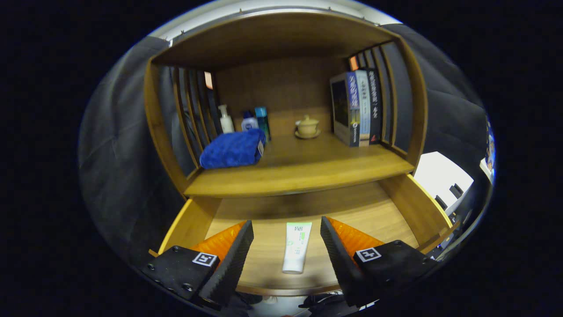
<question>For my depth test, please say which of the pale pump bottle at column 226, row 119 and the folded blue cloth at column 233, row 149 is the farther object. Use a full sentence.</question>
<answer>Looking at the pale pump bottle at column 226, row 119 and the folded blue cloth at column 233, row 149, the one further back is the pale pump bottle.</answer>
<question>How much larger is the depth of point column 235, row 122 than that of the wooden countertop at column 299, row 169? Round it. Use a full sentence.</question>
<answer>The distance from the camera to point column 235, row 122 exceeds that to the wooden countertop at column 299, row 169 by 0.23 m.</answer>
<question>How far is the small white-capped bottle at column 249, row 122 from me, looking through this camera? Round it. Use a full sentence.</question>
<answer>The camera is separated from the small white-capped bottle at column 249, row 122 by 0.49 m.</answer>
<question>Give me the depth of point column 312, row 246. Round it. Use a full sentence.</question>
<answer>The estimated depth of point column 312, row 246 from the camera is 0.25 m.</answer>
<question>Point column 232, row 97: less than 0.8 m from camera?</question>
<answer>yes</answer>
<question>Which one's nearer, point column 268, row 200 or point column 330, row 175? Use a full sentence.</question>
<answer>Comparing how far point column 268, row 200 and point column 330, row 175 are from the camera, the nearer is point column 330, row 175.</answer>
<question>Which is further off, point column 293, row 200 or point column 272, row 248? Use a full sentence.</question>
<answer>Measured from the camera, the farther of point column 293, row 200 and point column 272, row 248 is point column 293, row 200.</answer>
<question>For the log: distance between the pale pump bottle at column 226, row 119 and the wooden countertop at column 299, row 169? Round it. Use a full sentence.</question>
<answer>As the crow flies, the pale pump bottle at column 226, row 119 to the wooden countertop at column 299, row 169 is 0.37 m.</answer>
